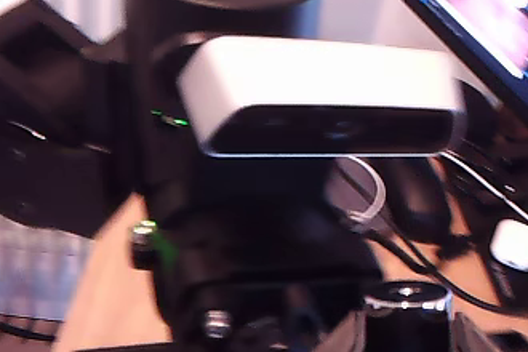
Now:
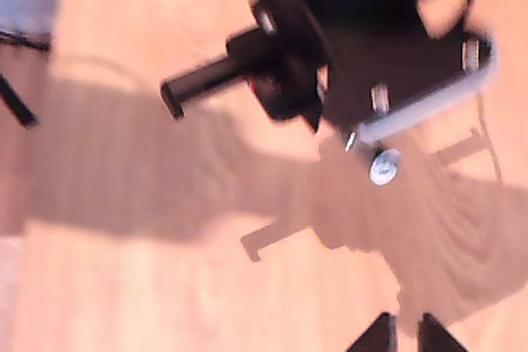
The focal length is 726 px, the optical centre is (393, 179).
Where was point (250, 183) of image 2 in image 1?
out of view
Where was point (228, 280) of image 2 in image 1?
out of view
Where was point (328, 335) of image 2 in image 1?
out of view
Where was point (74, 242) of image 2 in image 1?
out of view
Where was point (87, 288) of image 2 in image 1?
out of view
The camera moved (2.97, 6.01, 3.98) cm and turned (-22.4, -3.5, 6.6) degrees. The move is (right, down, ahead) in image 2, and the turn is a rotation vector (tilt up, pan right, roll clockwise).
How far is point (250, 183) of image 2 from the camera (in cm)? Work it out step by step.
In image 1: out of view, so can't triangulate
Depth ≈ 49.8 cm
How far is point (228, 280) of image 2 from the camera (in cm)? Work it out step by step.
In image 1: out of view, so can't triangulate
Depth ≈ 46.0 cm
